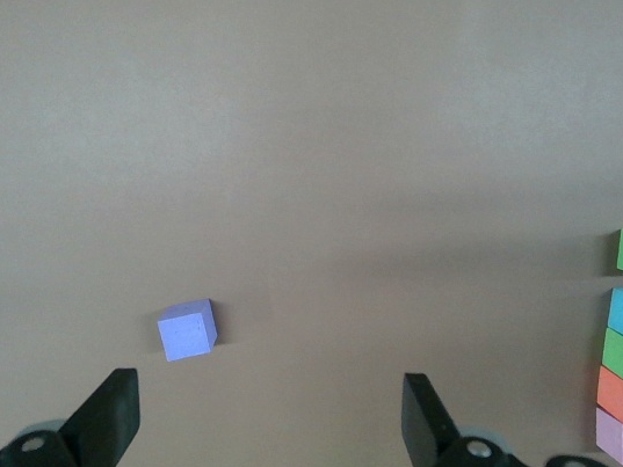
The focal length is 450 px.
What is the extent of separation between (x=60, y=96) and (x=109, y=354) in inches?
14.80

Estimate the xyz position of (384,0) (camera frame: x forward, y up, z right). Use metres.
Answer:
(0.595, 0.312, 0.098)

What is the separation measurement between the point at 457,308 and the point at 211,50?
510mm

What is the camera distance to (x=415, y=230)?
0.653 m

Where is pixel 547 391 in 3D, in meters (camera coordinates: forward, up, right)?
(0.710, -0.246, 0.367)

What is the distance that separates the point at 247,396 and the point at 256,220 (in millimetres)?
273

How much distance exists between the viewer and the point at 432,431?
4.66 inches

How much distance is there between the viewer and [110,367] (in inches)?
26.31

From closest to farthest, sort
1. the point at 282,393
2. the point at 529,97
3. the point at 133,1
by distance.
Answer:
1. the point at 133,1
2. the point at 529,97
3. the point at 282,393

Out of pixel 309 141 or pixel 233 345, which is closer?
pixel 309 141

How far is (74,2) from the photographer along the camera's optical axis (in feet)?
1.892

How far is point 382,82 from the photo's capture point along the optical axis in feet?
2.017

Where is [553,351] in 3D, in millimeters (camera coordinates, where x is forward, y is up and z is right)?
(698, -181, 372)

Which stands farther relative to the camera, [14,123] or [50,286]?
[50,286]

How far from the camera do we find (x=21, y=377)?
664mm

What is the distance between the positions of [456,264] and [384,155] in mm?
193

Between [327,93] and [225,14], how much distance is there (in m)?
0.171

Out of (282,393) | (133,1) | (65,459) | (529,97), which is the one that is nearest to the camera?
(65,459)

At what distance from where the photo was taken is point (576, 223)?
663 millimetres

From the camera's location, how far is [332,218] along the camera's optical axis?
2.117 feet

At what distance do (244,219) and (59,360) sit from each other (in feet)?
1.157

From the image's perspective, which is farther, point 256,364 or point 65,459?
point 256,364

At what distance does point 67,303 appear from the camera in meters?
0.648
